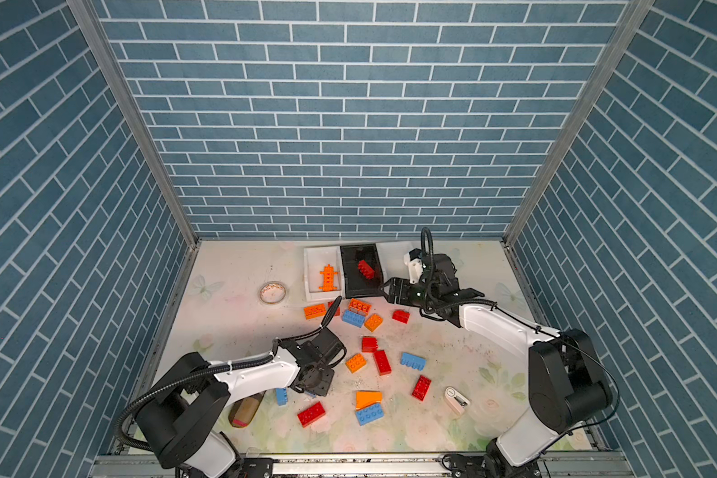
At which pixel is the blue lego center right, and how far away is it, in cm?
(411, 360), 91.0 cm
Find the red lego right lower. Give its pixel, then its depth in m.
(420, 390), 0.866 m
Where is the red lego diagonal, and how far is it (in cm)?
(364, 269), 111.7 cm
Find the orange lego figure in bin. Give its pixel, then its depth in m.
(328, 272), 1.117 m
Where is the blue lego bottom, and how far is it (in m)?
(367, 414), 0.828 m
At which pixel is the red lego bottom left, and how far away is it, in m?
(308, 415), 0.834 m
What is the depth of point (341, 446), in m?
0.798
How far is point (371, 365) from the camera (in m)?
0.923
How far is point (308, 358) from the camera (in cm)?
65.2
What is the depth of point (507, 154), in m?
1.013
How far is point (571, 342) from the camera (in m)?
0.492
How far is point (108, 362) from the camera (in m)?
0.822
